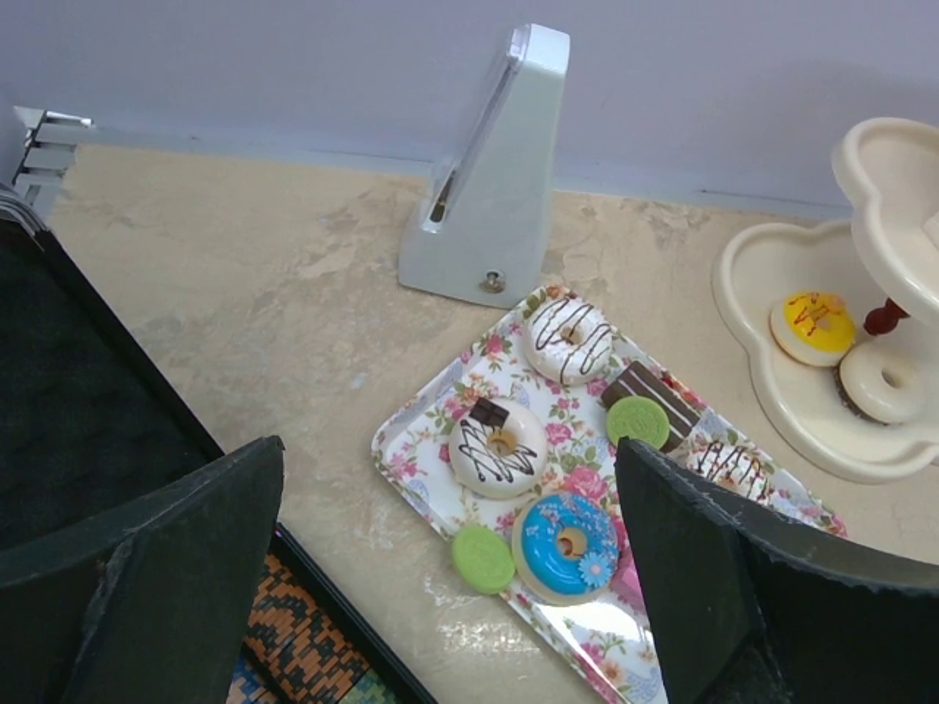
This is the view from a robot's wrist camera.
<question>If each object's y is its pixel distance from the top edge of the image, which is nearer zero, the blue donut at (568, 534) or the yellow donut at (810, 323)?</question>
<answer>the yellow donut</answer>
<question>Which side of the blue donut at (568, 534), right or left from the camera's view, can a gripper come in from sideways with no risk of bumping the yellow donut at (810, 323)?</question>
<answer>left</answer>
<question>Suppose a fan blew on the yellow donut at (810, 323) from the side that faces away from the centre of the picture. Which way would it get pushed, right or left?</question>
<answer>left</answer>
